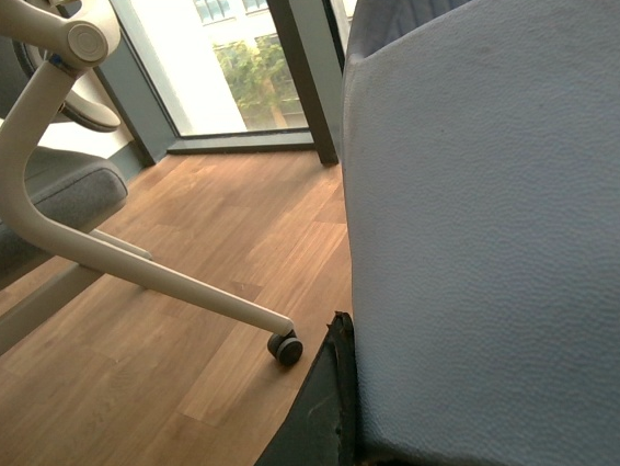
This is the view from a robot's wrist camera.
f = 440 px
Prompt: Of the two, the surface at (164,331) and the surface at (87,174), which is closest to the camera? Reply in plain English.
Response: The surface at (87,174) is closer to the camera.

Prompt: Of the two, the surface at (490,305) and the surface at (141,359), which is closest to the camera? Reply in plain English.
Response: The surface at (490,305) is closer to the camera.

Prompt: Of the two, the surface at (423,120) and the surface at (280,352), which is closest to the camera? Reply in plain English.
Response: The surface at (423,120) is closer to the camera.

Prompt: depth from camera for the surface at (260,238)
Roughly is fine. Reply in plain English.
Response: I'd say 109 cm.

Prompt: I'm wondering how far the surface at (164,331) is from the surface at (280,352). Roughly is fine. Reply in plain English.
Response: I'd say 33 cm.

